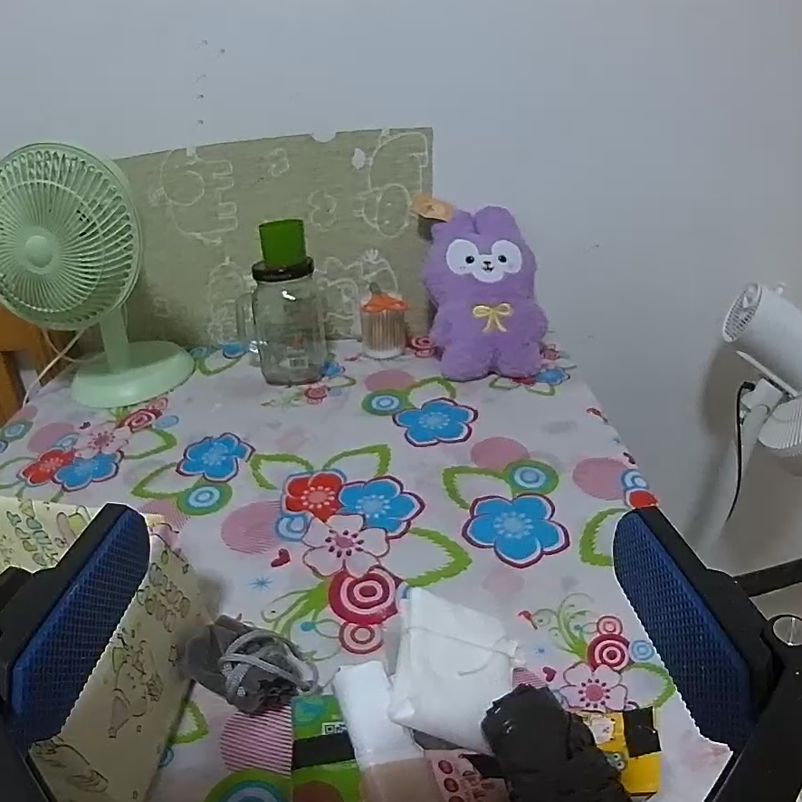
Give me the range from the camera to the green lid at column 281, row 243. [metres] approx. 0.608 metres
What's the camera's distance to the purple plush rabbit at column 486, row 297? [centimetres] approx. 63.1 centimetres
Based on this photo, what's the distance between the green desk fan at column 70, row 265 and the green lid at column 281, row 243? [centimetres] approx. 23.7 centimetres
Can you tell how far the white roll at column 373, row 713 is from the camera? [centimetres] approx. 22.3 centimetres
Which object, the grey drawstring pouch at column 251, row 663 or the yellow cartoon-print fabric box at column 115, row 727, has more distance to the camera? the grey drawstring pouch
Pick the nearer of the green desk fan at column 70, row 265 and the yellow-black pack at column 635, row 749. the yellow-black pack
